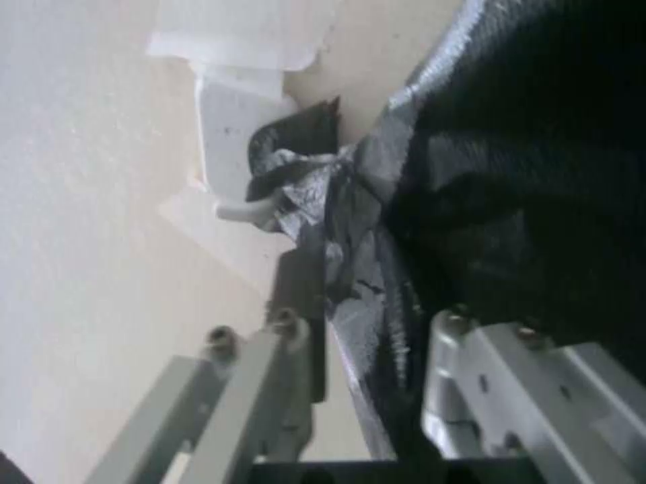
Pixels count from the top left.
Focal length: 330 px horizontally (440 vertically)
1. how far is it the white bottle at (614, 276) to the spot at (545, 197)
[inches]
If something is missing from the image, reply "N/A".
N/A
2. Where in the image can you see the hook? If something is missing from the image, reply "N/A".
(229, 134)
